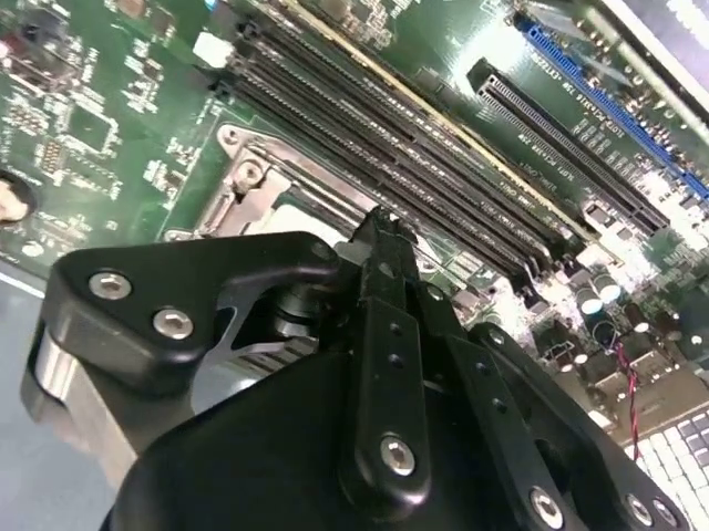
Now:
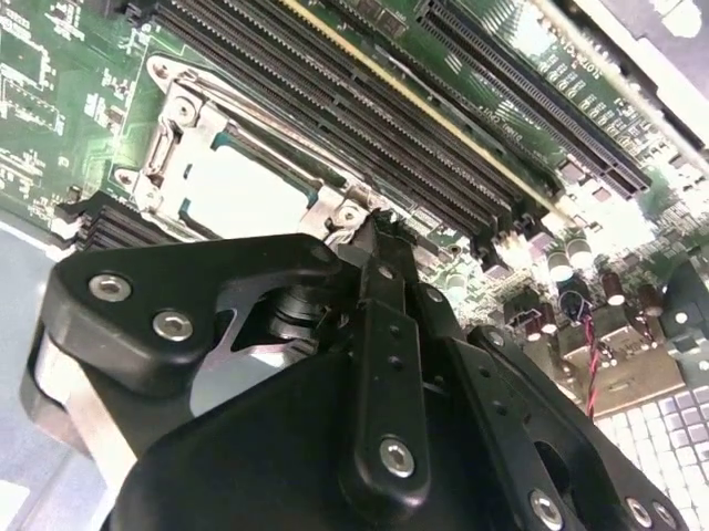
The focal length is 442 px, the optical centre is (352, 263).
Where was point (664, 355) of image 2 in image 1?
[689, 375]
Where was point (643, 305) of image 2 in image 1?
[662, 331]
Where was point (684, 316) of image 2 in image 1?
[698, 339]
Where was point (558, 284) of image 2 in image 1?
[587, 317]
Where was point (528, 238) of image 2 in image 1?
[569, 276]
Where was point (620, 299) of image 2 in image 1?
[645, 326]
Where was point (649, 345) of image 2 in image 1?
[672, 367]
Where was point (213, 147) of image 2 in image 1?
[274, 206]
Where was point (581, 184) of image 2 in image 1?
[606, 226]
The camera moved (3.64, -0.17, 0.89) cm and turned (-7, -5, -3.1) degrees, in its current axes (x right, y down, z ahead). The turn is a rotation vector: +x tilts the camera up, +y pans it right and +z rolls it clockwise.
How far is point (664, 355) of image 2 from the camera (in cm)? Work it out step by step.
Match in image 1: (689, 375)
Lens distortion: small
Without the rotation = (689, 375) rotated by (7, 5, 3.1) degrees = (738, 345)
Disparity in x = 738 - 664 = 74 px
Pixels from centre = 738 - 352 = 386 px
Depth = (focal length * move right - pixels from centre * move ahead) / disparity = (442 * 3.64 - 386 * 0.89) / 74 = (1608.88 - 343.54) / 74 = 1265.34 / 74 = 17.1 cm
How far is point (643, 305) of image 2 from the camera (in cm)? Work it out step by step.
Match in image 1: (662, 331)
Lens distortion: small
Without the rotation = (662, 331) rotated by (7, 5, 3.1) degrees = (715, 298)
Disparity in x = 715 - 643 = 72 px
Pixels from centre = 715 - 352 = 363 px
Depth = (focal length * move right - pixels from centre * move ahead) / disparity = (442 * 3.64 - 363 * 0.89) / 72 = (1608.88 - 323.07) / 72 = 1285.81 / 72 = 17.9 cm
